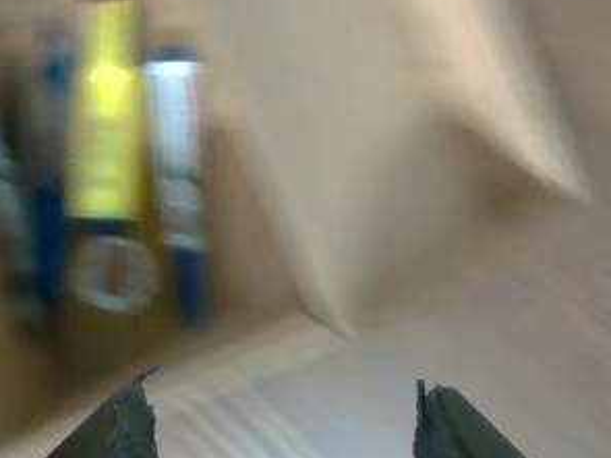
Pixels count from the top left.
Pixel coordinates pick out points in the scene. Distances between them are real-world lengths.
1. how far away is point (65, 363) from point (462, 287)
21 centimeters
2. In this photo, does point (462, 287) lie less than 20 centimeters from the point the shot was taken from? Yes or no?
no
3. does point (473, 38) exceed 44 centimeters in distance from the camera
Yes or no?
no
